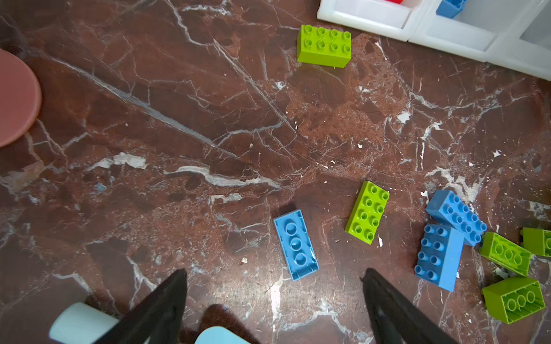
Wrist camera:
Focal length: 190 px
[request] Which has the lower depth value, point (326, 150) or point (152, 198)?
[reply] point (152, 198)
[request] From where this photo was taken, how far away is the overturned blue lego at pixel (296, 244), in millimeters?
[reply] around 215 mm
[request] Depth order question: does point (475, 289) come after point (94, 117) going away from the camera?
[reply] yes
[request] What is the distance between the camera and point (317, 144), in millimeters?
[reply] around 237 mm
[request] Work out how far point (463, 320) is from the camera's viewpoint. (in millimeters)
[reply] around 247 mm
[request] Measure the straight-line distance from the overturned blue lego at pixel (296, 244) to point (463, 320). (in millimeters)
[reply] around 243 mm
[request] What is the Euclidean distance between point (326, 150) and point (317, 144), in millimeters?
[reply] around 14 mm
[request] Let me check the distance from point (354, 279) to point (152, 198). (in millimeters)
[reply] around 243 mm
